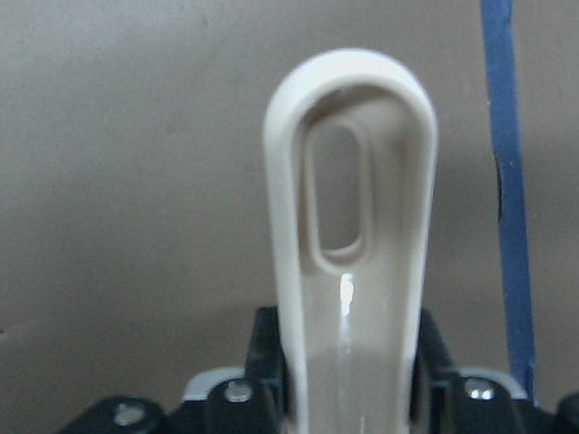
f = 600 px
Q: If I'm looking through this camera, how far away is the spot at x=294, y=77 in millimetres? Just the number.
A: 135
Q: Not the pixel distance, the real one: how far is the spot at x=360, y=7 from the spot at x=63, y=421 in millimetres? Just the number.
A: 188
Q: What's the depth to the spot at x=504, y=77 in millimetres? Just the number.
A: 204
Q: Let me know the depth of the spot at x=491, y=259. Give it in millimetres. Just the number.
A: 218
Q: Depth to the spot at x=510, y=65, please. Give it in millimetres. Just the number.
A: 203
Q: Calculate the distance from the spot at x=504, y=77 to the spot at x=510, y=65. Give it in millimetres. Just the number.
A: 5
